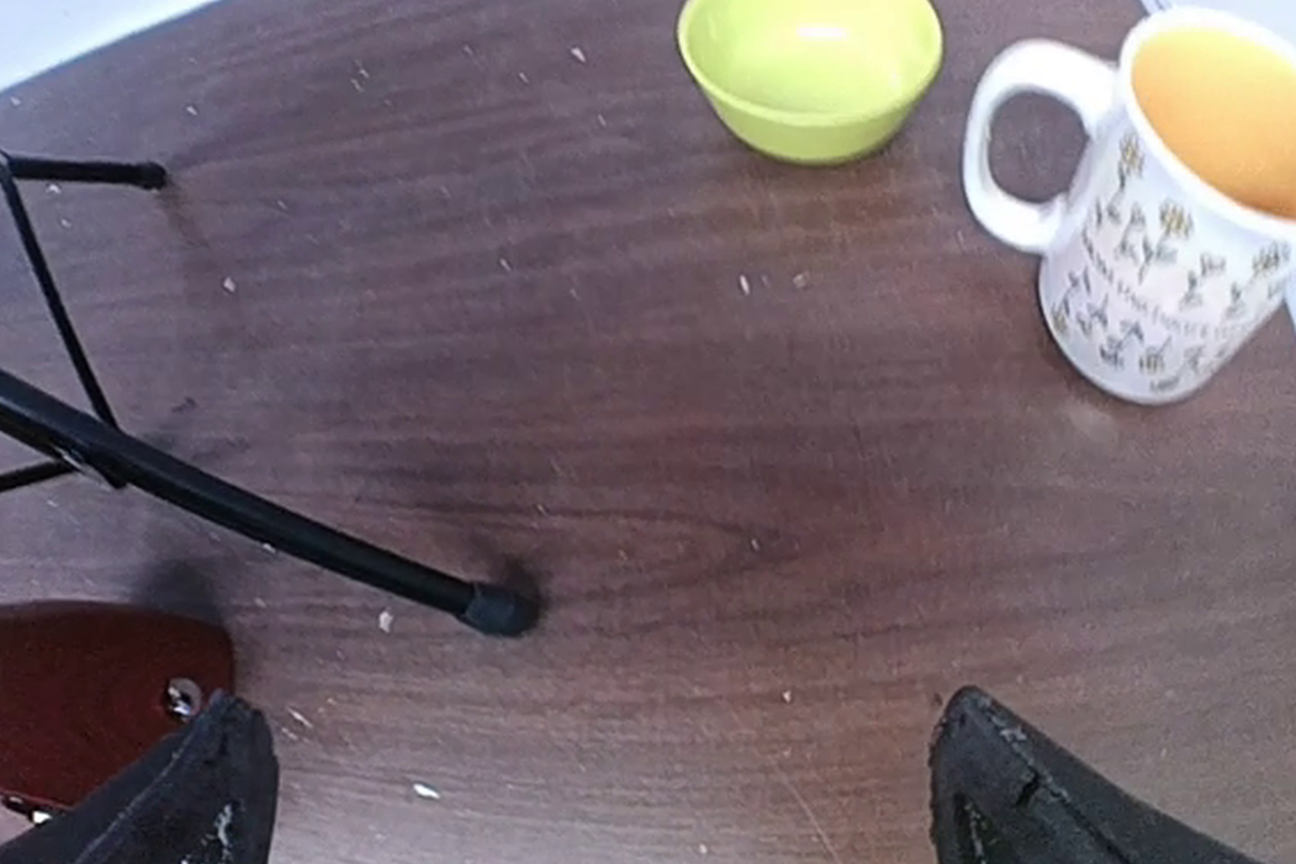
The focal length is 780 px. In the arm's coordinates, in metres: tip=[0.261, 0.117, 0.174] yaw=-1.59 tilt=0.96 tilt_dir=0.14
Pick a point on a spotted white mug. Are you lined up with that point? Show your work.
Spotted white mug: at (1175, 241)
Going straight down, the gripper lands at: (717, 742)
Gap right in the image ≈ 0.154 m
Gap up in the image ≈ 0.110 m
Image right, in the arm's axes = (cos(yaw), sin(yaw)) = (cos(-1.59), sin(-1.59)) = (-0.019, -1.000)
Image up, in the arm's axes = (-sin(yaw), cos(yaw)) = (1.000, -0.019)
Move = gap right × image right + gap up × image up = 0.154 × (-0.019, -1.000) + 0.110 × (1.000, -0.019) = (0.107, -0.156) m
New position = tip + move = (0.261, 0.117) + (0.107, -0.156) = (0.368, -0.039) m
Distance to move = √(0.107² + (-0.156)²) = 0.189 m
Lined up (within 0.02 m)? 0.189 ≥ 0.02, so no
